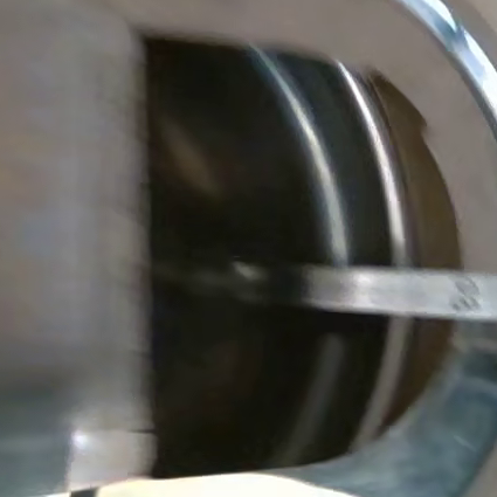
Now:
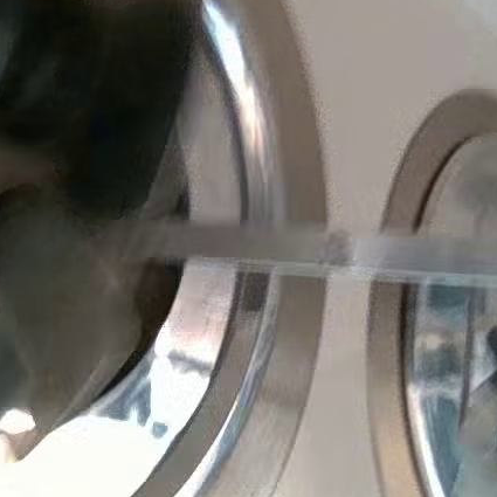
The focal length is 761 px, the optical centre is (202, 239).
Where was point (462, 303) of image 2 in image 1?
out of view
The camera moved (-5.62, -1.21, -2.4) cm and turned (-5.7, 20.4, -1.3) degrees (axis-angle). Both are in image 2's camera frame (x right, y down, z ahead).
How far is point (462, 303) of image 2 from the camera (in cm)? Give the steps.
In image 1: out of view, so can't triangulate
Estimated depth ≈ 42.5 cm
